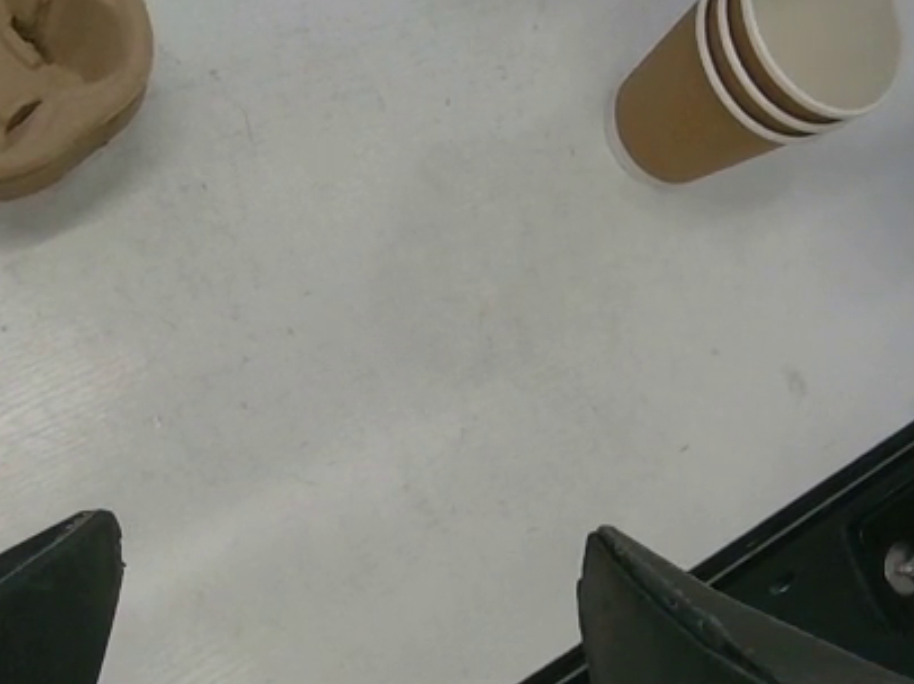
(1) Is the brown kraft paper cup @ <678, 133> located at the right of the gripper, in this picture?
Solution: yep
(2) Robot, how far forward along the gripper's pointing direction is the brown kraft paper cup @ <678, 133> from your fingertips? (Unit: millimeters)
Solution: ~303 millimeters
